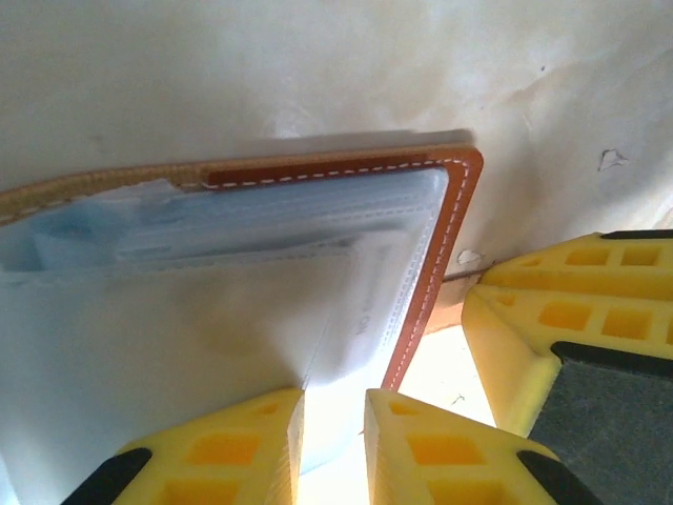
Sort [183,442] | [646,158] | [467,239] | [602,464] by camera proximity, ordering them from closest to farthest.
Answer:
[183,442], [602,464], [467,239], [646,158]

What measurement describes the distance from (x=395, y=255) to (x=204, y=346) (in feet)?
0.137

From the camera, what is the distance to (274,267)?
7.3 cm

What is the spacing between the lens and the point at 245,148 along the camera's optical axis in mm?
65

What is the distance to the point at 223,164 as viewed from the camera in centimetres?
6.4

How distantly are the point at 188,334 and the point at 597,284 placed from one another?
98mm

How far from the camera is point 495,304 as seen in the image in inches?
4.19

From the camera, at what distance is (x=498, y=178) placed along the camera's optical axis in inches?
3.97

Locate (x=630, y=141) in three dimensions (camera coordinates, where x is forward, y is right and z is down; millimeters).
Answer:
(119, 88, -33)

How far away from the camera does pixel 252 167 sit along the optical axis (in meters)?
0.066

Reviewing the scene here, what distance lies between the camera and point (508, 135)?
0.304ft

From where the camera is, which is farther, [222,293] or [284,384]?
[284,384]

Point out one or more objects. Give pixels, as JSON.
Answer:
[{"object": "clear plastic sleeve", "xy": [210, 316]}]

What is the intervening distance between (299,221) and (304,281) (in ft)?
0.042

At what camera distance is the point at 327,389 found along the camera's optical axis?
0.339ft

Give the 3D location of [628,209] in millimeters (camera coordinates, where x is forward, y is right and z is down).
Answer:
(148, 108, -17)

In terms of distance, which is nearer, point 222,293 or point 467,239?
point 222,293

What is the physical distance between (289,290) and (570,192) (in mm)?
93
